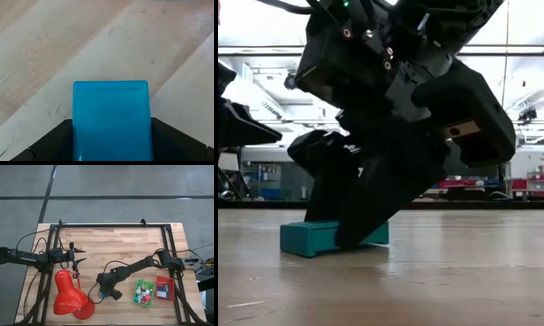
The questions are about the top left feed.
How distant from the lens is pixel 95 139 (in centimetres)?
8.9

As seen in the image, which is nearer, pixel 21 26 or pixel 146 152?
pixel 146 152

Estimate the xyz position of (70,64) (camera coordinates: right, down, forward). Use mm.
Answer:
(-19, -8, 117)

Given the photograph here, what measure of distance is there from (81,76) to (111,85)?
25mm

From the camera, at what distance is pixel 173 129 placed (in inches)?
3.57

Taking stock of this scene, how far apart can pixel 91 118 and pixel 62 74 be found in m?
0.04

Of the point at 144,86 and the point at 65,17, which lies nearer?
the point at 144,86

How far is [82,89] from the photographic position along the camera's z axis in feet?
0.31

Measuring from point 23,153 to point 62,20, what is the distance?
0.258 feet

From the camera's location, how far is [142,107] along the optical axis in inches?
3.68

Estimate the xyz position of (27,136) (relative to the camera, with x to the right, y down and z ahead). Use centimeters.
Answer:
(-3.9, 2.7, 10.7)

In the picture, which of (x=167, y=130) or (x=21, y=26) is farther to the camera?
(x=21, y=26)

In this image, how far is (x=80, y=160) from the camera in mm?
86

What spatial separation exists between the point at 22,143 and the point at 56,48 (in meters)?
0.05

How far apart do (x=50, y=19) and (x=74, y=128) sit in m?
0.07

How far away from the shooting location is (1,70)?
0.381ft

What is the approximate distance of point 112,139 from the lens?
8.9cm

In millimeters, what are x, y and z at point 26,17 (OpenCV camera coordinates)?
(-45, -35, 125)

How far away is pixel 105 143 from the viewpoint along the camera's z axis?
88 millimetres

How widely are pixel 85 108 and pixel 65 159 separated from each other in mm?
21

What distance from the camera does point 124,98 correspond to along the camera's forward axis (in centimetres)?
9.4
